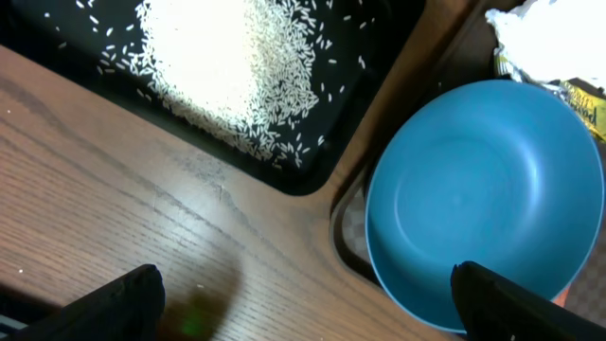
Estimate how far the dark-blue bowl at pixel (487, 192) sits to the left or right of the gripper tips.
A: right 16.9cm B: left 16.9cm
A
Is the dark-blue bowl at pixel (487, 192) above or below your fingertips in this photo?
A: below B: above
B
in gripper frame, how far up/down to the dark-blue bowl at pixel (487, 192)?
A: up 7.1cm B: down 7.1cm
B
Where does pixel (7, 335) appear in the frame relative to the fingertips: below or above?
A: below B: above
A
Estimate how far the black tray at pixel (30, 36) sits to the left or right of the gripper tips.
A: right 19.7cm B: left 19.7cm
B
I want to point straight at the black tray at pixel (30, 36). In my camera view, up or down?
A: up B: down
A
